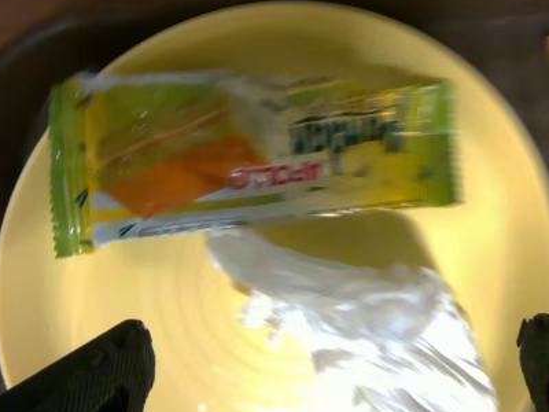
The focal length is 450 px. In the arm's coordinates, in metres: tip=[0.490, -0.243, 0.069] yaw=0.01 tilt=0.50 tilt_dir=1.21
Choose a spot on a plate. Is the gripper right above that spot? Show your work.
Plate: pixel (234, 379)
Going straight down, the gripper lands at: (293, 278)
Gap right in the image ≈ -0.020 m
Gap up in the image ≈ -0.037 m
Image right, in the arm's axes = (cos(yaw), sin(yaw)) = (cos(0.01), sin(0.01)) = (1.000, 0.010)
Image up, in the arm's axes = (-sin(yaw), cos(yaw)) = (-0.010, 1.000)
Move = gap right * image right + gap up * image up = -0.020 * (1.000, 0.010) + (-0.037) * (-0.010, 1.000) = (-0.020, -0.037) m
Goal = tip + move = (0.490, -0.243) + (-0.020, -0.037) = (0.470, -0.280) m
Distance to move = sqrt((-0.020)^2 + (-0.037)^2) = 0.042 m
Lined up (within 0.02 m)? 0.042 >= 0.02, so no
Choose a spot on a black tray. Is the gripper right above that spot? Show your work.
Black tray: pixel (489, 11)
Going straight down, the gripper lands at: (293, 278)
Gap right in the image ≈ 0.076 m
Gap up in the image ≈ 0.102 m
Image right, in the arm's axes = (cos(yaw), sin(yaw)) = (cos(0.01), sin(0.01)) = (1.000, 0.010)
Image up, in the arm's axes = (-sin(yaw), cos(yaw)) = (-0.010, 1.000)
Move = gap right * image right + gap up * image up = 0.076 * (1.000, 0.010) + 0.102 * (-0.010, 1.000) = (0.075, 0.103) m
Goal = tip + move = (0.490, -0.243) + (0.075, 0.103) = (0.565, -0.140) m
Distance to move = sqrt(0.075^2 + 0.103^2) = 0.127 m
Lined up (within 0.02 m)? 0.127 >= 0.02, so no
